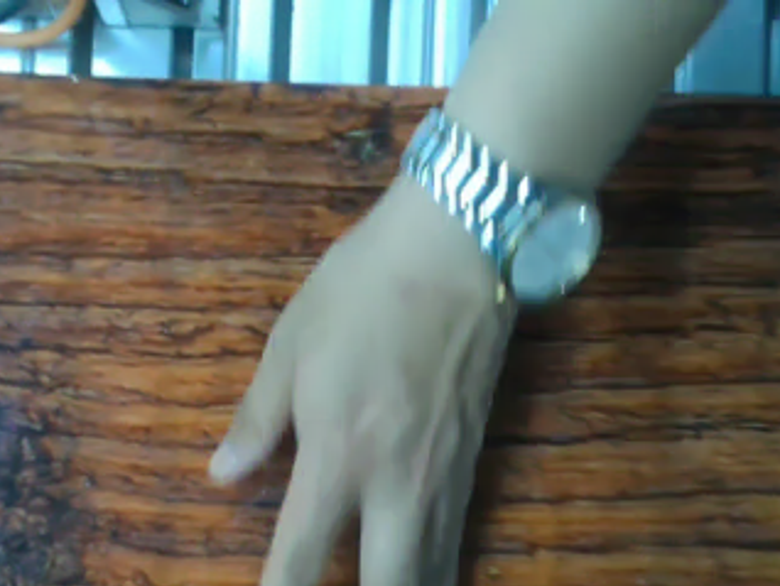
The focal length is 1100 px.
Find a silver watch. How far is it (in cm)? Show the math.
Location: (531, 221)
Edges: (402, 160), (589, 269)
Apparent size = √((589 − 402)² + (269 − 160)²) = 216 px
Real size ≈ 7.3 cm
Distance = focal length × real size / apparent size = 1100 × 7.3 / 216 = 37.2 cm
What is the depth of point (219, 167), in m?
0.443
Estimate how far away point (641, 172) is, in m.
0.450
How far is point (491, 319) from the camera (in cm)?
37.8
